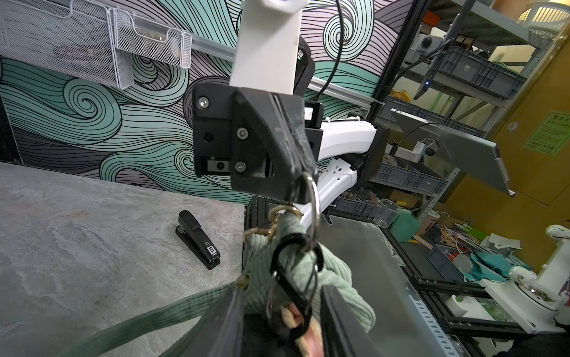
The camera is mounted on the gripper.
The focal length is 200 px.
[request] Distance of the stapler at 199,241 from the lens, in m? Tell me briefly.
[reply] The stapler at 199,241 is at a depth of 0.469 m.
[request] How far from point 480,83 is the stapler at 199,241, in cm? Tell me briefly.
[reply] Measured point to point, the stapler at 199,241 and point 480,83 are 229.6 cm apart.
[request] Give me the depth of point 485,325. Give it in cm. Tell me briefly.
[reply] The z-distance from the camera to point 485,325 is 53.2 cm.
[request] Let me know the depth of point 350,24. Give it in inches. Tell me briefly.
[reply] Point 350,24 has a depth from the camera of 20.8 in.
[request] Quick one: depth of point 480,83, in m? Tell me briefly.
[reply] The distance from the camera to point 480,83 is 1.602 m.
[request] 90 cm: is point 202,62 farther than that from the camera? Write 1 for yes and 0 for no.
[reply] 0
